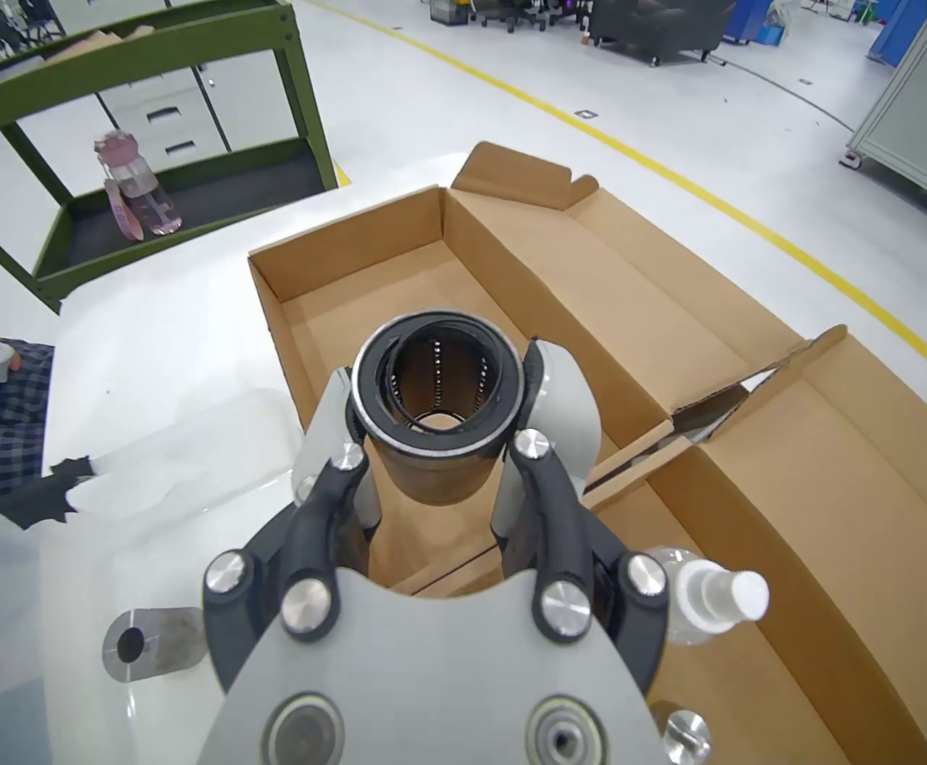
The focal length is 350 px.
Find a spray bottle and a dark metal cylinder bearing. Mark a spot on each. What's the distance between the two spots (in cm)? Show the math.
Spray bottle: at (706, 595), depth ~ 11.7 cm
Dark metal cylinder bearing: at (434, 471), depth ~ 10.2 cm
Offset across the image ~ 11.1 cm
Depth offset = 11.7 - 10.2 = 1.5 cm
Total distance = sqrt(offset across the image**2 + depth offset**2) = sqrt(11.1**2 + 1.5**2) = 11.2 cm
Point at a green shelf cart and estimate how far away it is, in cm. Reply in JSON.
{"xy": [145, 63], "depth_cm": 46.6}
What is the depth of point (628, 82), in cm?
232.5
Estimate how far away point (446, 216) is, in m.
0.385
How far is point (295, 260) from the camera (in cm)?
34.9
